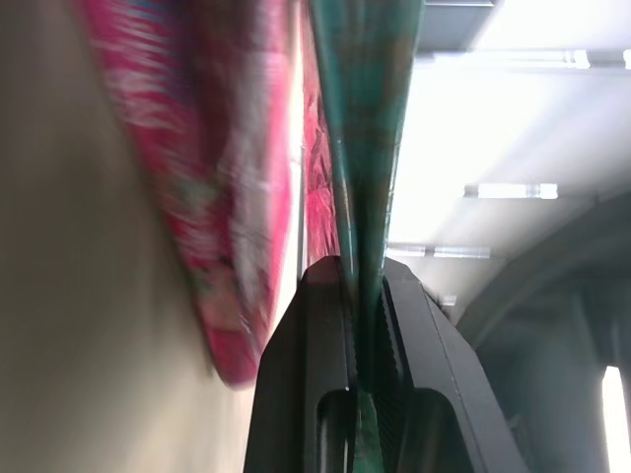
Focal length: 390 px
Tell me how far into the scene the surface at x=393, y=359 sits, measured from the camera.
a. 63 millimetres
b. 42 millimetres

a

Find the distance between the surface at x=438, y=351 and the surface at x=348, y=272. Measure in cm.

2.0 centimetres.

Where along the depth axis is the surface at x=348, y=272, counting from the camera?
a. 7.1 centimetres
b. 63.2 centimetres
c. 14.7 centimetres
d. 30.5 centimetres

a

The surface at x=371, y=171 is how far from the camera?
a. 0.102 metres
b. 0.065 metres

b

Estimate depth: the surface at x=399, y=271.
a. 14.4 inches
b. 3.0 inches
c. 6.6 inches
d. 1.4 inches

b

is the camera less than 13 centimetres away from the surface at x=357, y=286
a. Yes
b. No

a

